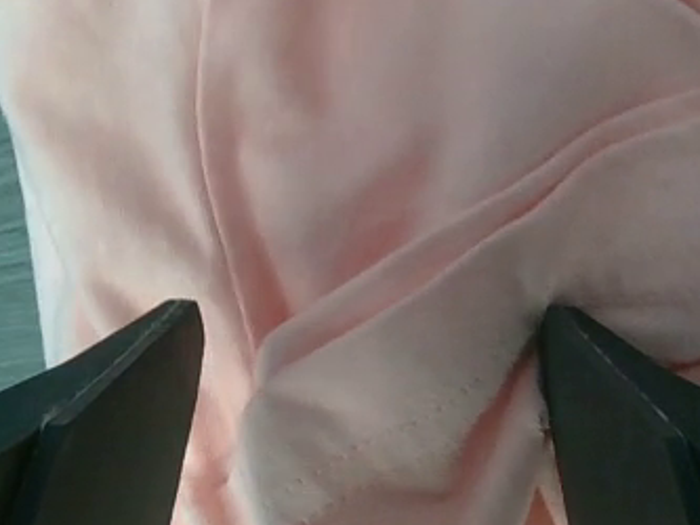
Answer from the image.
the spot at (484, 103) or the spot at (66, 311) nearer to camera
The spot at (484, 103)
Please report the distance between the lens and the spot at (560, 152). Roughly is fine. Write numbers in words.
Fourteen centimetres
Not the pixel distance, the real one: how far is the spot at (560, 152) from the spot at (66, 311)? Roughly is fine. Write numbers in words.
Thirteen centimetres
